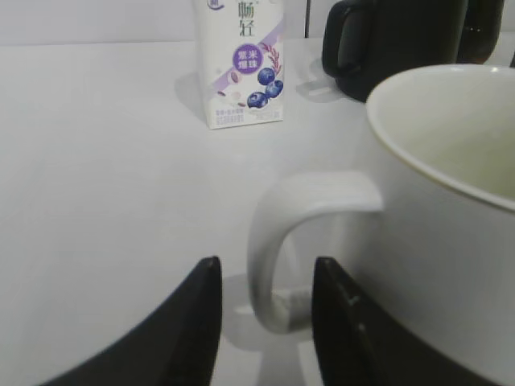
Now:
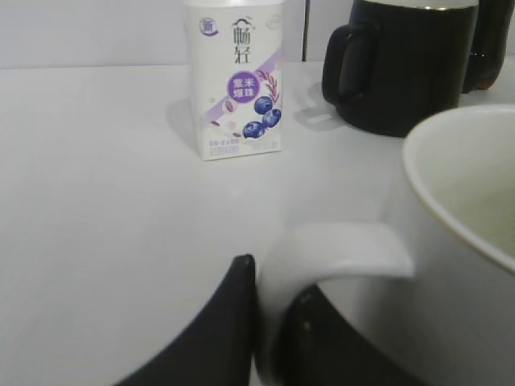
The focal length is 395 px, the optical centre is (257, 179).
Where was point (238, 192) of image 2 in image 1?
[243, 157]
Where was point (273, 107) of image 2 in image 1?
[276, 78]
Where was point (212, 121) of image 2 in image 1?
[218, 92]
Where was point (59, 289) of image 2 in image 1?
[86, 236]
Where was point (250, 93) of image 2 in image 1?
[254, 65]
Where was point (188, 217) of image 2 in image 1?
[198, 178]
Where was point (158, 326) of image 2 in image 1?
[174, 265]
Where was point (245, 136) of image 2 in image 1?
[250, 106]
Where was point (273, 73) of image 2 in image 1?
[276, 46]
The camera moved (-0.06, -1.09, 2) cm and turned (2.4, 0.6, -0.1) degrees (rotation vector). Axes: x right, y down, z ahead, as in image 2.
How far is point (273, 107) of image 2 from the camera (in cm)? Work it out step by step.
Same point in image 1: (276, 78)
Lens distortion: small
Without the rotation = (276, 78) rotated by (-2.4, -0.6, 0.1) degrees = (272, 96)
Parallax in y = 96 − 107 = -11 px
Pixels from centre = 96 − 179 = -83 px
Depth = (focal length × move down − pixels from centre × move ahead) / parallax = (395 × (-1.09) − (-83) × 2) / (-11) = (-430.55 − (-166)) / (-11) = -264.55 / (-11) = 24.1 cm
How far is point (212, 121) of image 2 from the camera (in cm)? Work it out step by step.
Same point in image 1: (218, 92)
Lens distortion: small
Without the rotation = (218, 92) rotated by (-2.4, -0.6, 0.1) degrees = (214, 109)
Parallax in y = 109 − 121 = -12 px
Pixels from centre = 109 − 179 = -70 px
Depth = (focal length × move down − pixels from centre × move ahead) / parallax = (395 × (-1.09) − (-70) × 2) / (-12) = (-430.55 − (-140)) / (-12) = -290.55 / (-12) = 24.2 cm
